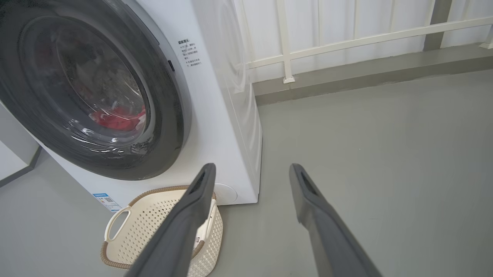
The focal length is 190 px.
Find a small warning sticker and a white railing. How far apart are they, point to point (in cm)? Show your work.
Small warning sticker: at (105, 199), depth ≈ 70.6 cm
White railing: at (288, 56), depth ≈ 118.4 cm
Difference in the image plane ≈ 112.5 cm
Depth difference = 118.4 - 70.6 = 47.8 cm
Distance = √(difference in the image plane² + depth difference²) = √(112.5² + 47.8²) = 122.2 cm
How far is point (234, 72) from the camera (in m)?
0.529
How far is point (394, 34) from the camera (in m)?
1.049
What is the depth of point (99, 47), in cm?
39.0
